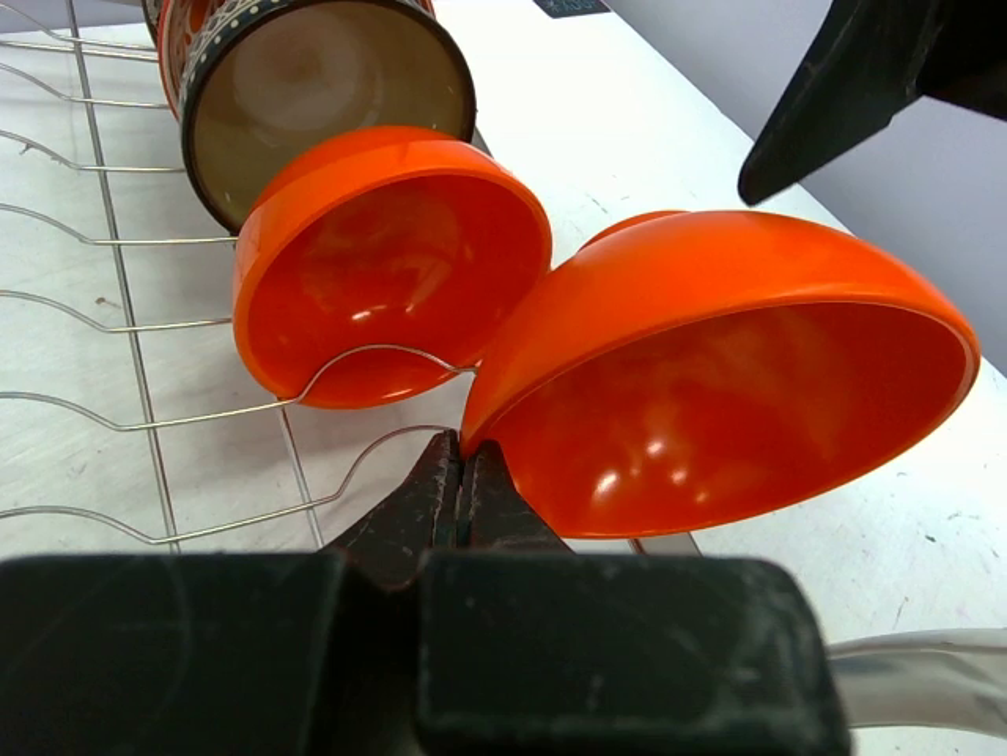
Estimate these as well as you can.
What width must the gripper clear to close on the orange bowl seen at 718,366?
Maybe 9.2 cm.

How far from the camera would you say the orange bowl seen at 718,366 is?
Its depth is about 17.8 cm.

